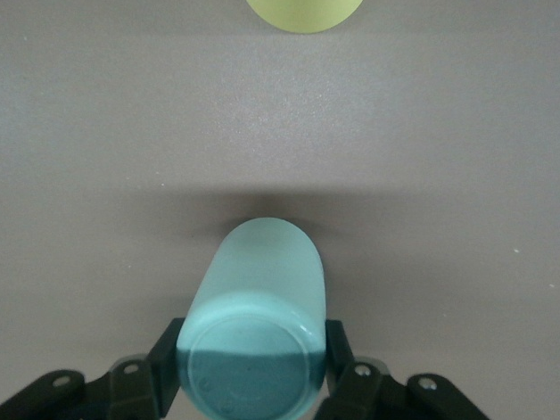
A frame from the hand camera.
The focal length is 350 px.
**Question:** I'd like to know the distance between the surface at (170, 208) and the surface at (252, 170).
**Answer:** approx. 5.5 centimeters

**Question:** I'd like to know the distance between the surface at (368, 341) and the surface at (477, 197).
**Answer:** approx. 11.0 centimeters

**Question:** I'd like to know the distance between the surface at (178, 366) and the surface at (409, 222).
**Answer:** approx. 14.9 centimeters

